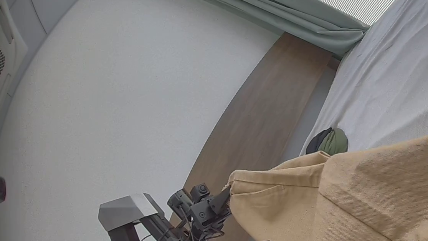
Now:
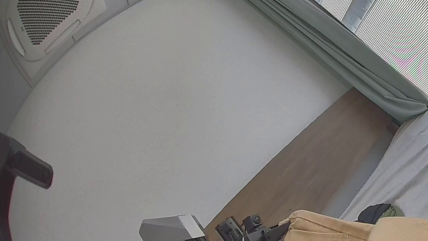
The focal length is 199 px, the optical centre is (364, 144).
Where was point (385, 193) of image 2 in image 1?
[329, 121]
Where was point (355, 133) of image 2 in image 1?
[296, 77]
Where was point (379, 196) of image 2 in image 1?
[323, 127]
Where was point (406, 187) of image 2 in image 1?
[345, 108]
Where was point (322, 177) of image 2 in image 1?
[271, 128]
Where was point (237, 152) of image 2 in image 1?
[180, 129]
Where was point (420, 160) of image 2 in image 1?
[357, 79]
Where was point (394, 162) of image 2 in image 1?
[337, 92]
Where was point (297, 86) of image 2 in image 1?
[225, 46]
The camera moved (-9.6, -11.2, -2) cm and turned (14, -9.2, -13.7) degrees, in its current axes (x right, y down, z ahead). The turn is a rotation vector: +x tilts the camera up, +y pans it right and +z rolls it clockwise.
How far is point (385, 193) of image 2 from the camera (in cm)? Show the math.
In image 1: (329, 121)
Lens distortion: small
Without the rotation = (329, 121) rotated by (-14, 9.2, 13.7) degrees = (362, 166)
Shift in y = 166 - 193 = -27 px
Pixels from centre = 166 - 144 = 22 px
Depth = (focal length * move down - pixels from centre * move ahead) / shift = (199 * (-11.2) - 22 * (-2)) / (-27) = (-2228.8 - (-44)) / (-27) = -2184.8 / (-27) = 80.9 cm
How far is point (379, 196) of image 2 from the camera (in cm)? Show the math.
In image 1: (323, 127)
Lens distortion: small
Without the rotation = (323, 127) rotated by (-14, 9.2, 13.7) degrees = (355, 170)
Shift in y = 170 - 196 = -26 px
Pixels from centre = 170 - 144 = 26 px
Depth = (focal length * move down - pixels from centre * move ahead) / shift = (199 * (-11.2) - 26 * (-2)) / (-26) = (-2228.8 - (-52)) / (-26) = -2176.8 / (-26) = 83.7 cm
